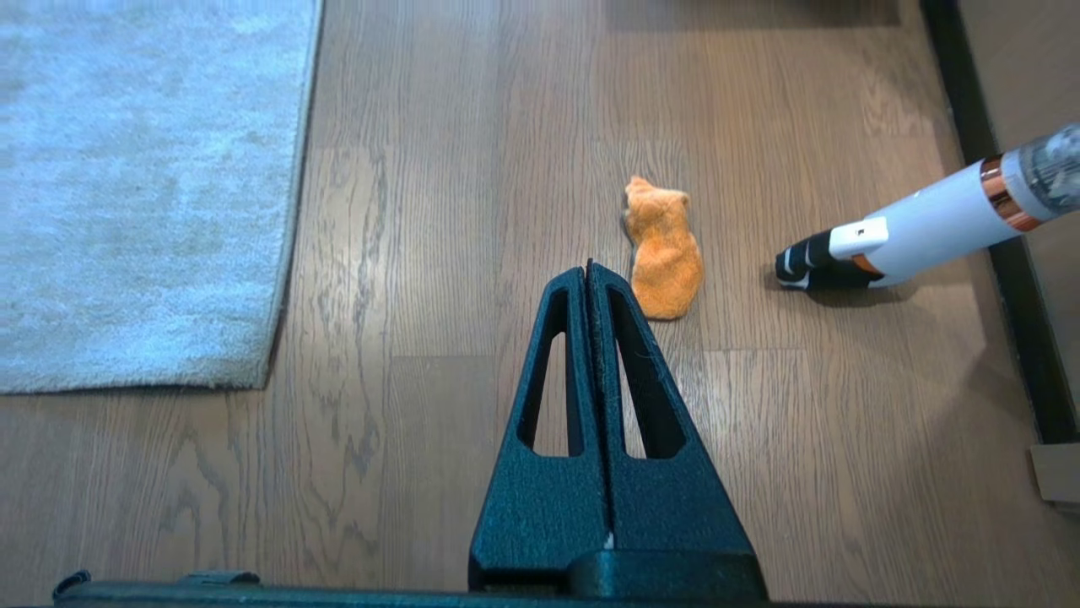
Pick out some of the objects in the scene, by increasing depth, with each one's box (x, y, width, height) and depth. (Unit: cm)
- white handheld vacuum: [775, 123, 305, 167]; 48.1 cm
- orange plush toy: [624, 176, 80, 144]; 65.6 cm
- light blue rug: [0, 0, 321, 393]; 75.2 cm

